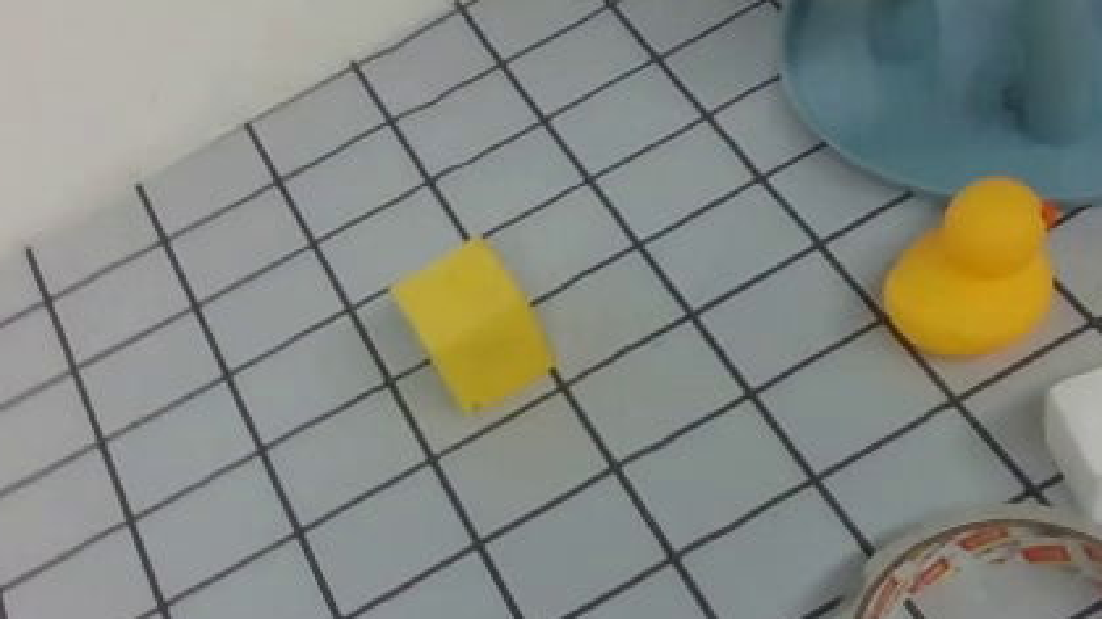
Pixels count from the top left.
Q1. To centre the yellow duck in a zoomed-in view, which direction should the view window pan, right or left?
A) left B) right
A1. B

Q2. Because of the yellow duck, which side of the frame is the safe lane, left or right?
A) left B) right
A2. A

